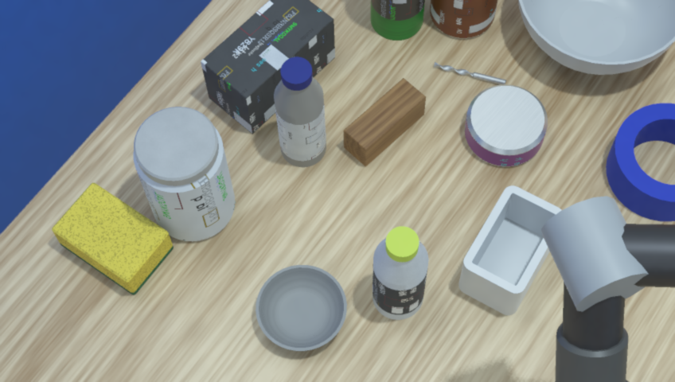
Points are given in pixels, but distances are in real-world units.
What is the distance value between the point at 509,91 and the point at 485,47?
0.088 m

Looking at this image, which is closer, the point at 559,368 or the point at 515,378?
the point at 559,368

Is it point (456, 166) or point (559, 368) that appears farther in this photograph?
point (456, 166)

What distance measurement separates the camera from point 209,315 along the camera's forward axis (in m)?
1.157

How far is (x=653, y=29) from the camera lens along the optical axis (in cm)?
127.3

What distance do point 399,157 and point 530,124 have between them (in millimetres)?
142

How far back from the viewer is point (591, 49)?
4.201 feet

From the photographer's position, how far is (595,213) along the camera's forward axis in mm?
819

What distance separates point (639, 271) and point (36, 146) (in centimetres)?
93.7

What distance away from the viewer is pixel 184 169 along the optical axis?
3.510ft

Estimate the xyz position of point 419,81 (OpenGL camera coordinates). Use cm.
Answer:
(9.1, 12.1, -127.1)

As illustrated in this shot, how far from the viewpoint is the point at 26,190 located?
1.550 m

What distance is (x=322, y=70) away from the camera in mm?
1280

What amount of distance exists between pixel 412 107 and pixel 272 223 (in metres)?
0.190

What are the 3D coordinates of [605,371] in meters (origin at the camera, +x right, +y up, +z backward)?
(0.199, -0.134, -0.856)

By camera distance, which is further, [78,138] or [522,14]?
[78,138]

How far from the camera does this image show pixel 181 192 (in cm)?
108.2
